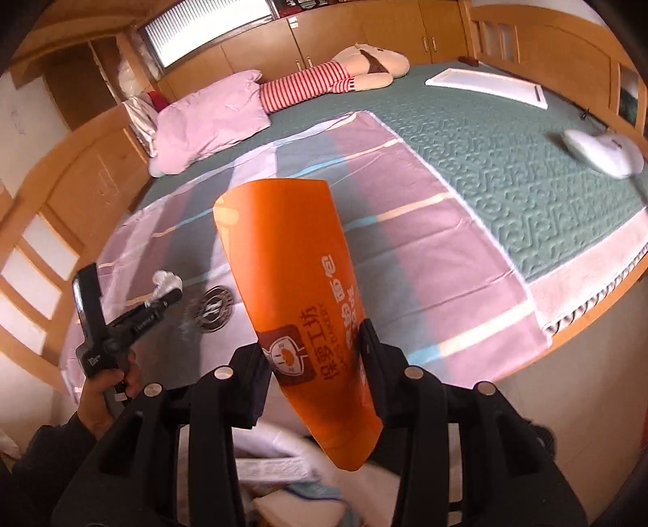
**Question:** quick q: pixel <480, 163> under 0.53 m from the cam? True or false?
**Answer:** True

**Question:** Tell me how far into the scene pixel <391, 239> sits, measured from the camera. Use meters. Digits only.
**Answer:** 0.328

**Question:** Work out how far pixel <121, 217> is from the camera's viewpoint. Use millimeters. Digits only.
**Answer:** 763

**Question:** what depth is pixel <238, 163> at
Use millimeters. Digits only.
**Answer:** 671

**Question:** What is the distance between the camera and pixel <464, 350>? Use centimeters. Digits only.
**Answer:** 21.7

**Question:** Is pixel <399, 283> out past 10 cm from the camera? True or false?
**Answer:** True

